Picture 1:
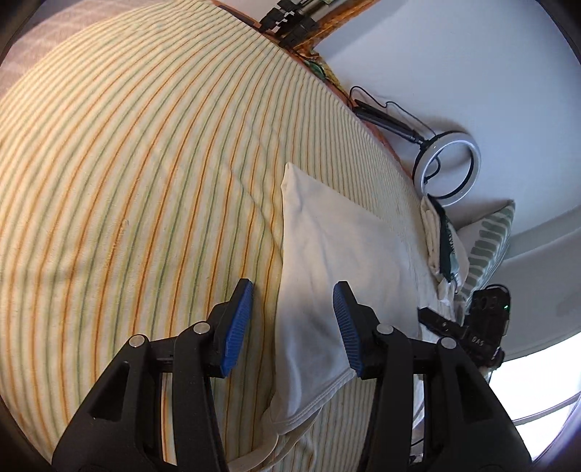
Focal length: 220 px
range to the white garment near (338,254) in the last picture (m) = 0.17
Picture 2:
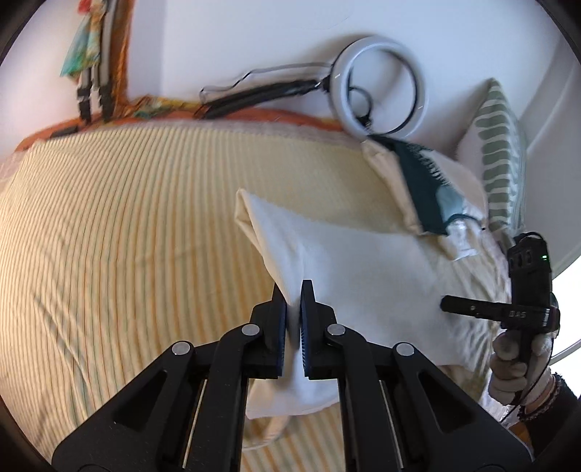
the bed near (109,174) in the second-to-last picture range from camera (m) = 0.08
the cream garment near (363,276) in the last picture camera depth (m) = 0.20
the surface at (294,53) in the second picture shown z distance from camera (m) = 0.31
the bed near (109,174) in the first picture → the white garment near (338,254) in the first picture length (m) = 0.16
